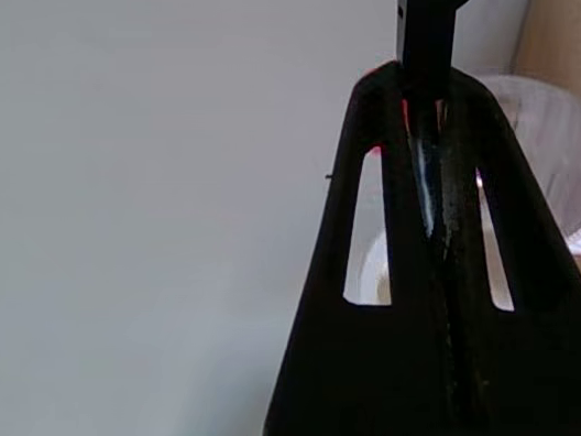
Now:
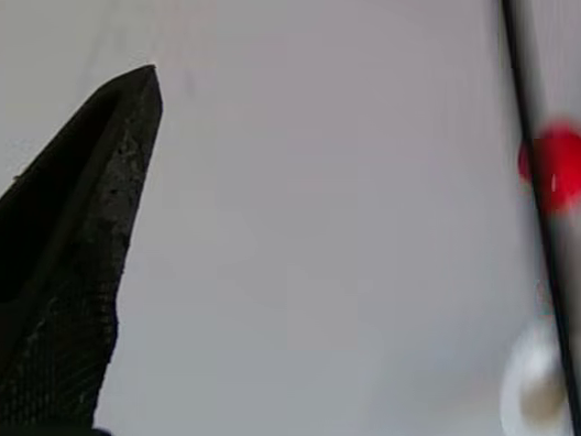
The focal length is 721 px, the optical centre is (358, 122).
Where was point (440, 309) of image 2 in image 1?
[304, 195]
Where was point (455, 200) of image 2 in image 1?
[321, 80]
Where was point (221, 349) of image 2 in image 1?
[64, 262]
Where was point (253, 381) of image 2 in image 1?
[102, 289]
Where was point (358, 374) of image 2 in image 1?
[216, 269]
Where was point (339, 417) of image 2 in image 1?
[198, 311]
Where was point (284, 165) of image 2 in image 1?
[122, 58]
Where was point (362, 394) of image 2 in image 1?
[222, 287]
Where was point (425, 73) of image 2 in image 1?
out of view
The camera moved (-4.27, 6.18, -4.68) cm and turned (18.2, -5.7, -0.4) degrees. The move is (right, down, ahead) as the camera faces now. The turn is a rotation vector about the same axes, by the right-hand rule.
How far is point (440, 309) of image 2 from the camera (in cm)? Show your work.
Match in image 1: (304, 195)
Lens distortion: small
Corrected for the turn = (304, 195) rotated by (-18.2, 5.7, 0.4) degrees = (373, 442)
Shift in y = 442 − 309 = 133 px
Pixels from centre = 442 − 122 = 320 px
Depth = (focal length × move down − pixels from centre × move ahead) ÷ shift = (721 × 6.18 − 320 × (-4.68)) ÷ 133 = (4455.78 − (-1497.6)) ÷ 133 = 5953.38 ÷ 133 = 44.8 cm
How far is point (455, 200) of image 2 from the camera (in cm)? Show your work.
Match in image 1: (321, 80)
Lens distortion: small
Corrected for the turn = (321, 80) rotated by (-18.2, 5.7, 0.4) degrees = (393, 314)
Shift in y = 314 − 200 = 114 px
Pixels from centre = 314 − 122 = 192 px
Depth = (focal length × move down − pixels from centre × move ahead) ÷ shift = (721 × 6.18 − 192 × (-4.68)) ÷ 114 = (4455.78 − (-898.56)) ÷ 114 = 5354.34 ÷ 114 = 47.0 cm
